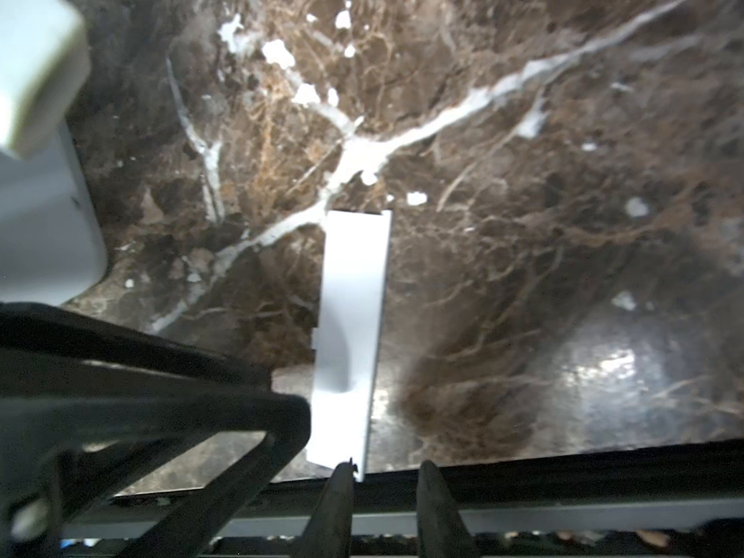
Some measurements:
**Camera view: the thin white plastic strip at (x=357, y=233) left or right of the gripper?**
Left

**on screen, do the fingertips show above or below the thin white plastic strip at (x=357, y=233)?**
Below

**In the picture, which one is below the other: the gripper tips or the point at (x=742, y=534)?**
The point at (x=742, y=534)

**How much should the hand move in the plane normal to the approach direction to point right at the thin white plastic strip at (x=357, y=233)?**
Left: 12 mm; up: 51 mm

